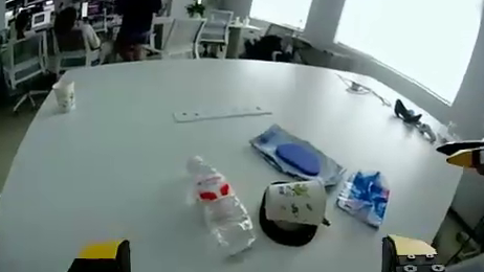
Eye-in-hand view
Question: Measure the width of the paper cup at pixel 299,201 from the image. Measure in centimetres.
Answer: About 6.0 cm, judging by the image.

Question: Tell me the distance between the paper cup at pixel 299,201 and the small blue packet at pixel 365,190. Measure in centimetres.
Answer: About 21.2 cm.

Question: How long is the paper cup at pixel 299,201, measured along its longest visible side (centimetres)?
Answer: Estimated 8.6 cm.

Question: Which one is more distant from the lens: the small blue packet at pixel 365,190 or the paper cup at pixel 299,201?
Answer: The small blue packet, it's more distant.

